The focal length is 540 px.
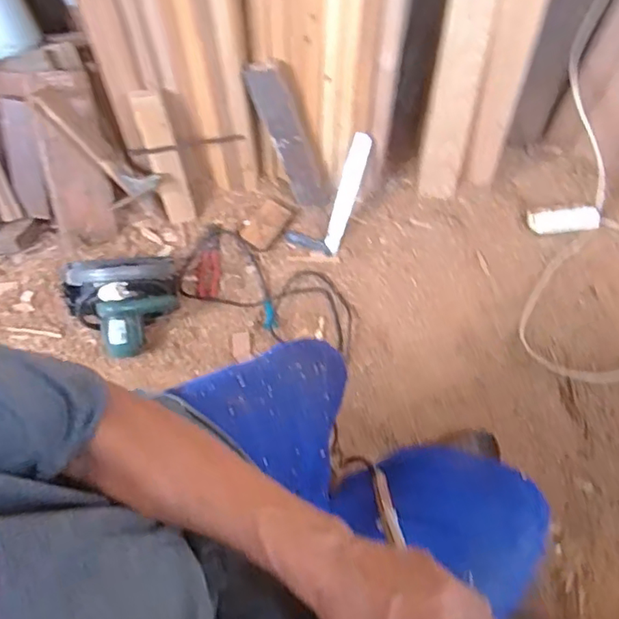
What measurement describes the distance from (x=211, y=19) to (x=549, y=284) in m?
0.914

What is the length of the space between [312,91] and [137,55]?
35.4 cm

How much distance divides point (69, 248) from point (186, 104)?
44.9 cm

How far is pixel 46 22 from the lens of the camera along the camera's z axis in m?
1.334

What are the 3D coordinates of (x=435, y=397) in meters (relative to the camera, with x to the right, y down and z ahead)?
(0.291, 0.200, 1.211)

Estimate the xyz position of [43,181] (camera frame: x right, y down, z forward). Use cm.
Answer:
(-59.8, -29.1, 129.7)

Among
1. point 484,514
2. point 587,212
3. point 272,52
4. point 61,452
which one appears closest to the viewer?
point 61,452

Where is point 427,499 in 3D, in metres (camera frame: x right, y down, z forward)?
(0.119, 0.188, 0.526)

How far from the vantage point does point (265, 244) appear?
1343 millimetres

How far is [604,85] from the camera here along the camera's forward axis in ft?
3.966

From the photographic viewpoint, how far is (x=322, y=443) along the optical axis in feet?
2.002

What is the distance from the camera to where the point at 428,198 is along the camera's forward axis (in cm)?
128.9

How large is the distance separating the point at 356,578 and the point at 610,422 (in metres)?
0.985

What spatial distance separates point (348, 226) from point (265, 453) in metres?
0.861

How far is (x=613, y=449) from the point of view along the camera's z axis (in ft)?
3.619

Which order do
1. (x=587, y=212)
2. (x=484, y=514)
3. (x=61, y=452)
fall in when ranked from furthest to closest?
1. (x=587, y=212)
2. (x=484, y=514)
3. (x=61, y=452)

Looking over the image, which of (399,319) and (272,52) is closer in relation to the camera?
(272,52)

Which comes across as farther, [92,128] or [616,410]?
[92,128]

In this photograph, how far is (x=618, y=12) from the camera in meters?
1.133

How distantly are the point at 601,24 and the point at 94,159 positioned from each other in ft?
3.898

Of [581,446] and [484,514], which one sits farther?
[581,446]

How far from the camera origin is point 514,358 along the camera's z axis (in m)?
1.197

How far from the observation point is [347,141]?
1.213 metres
